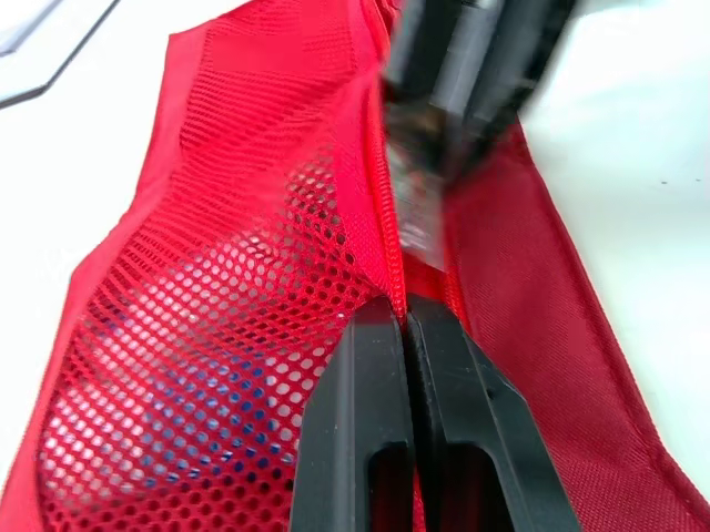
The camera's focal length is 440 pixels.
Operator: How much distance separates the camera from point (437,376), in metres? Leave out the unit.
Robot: 0.064
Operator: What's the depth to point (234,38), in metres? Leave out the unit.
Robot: 0.211
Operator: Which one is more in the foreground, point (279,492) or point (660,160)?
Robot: point (279,492)
